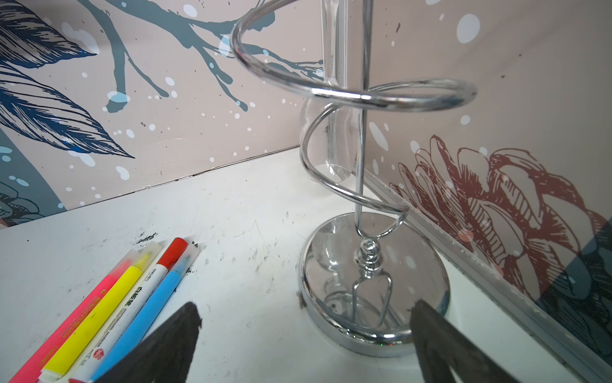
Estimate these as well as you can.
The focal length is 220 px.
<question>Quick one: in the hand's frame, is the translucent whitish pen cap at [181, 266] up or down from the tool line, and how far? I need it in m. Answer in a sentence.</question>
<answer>Move 0.099 m down.</answer>
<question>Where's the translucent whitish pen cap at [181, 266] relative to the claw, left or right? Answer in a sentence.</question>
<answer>The answer is left.</answer>
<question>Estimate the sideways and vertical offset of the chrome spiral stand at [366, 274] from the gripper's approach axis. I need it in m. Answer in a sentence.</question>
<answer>It's 0.061 m right and 0.078 m down.</answer>
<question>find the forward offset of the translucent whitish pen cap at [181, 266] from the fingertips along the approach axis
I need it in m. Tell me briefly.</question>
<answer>Still 0.123 m.</answer>
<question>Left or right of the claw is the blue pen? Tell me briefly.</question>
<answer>left</answer>
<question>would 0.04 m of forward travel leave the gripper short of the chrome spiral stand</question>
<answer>Yes</answer>
